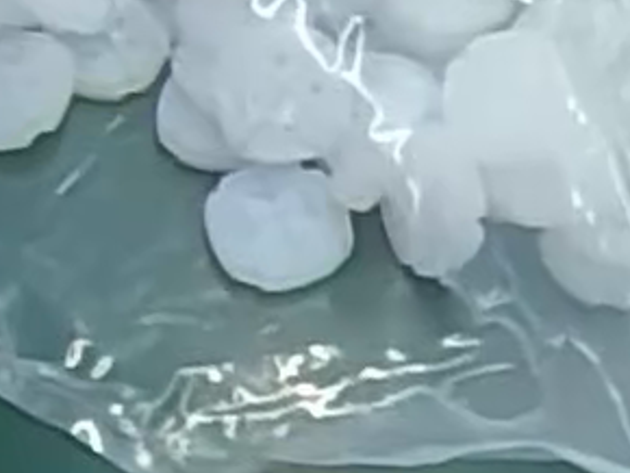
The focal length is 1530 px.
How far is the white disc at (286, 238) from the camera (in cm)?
38.9
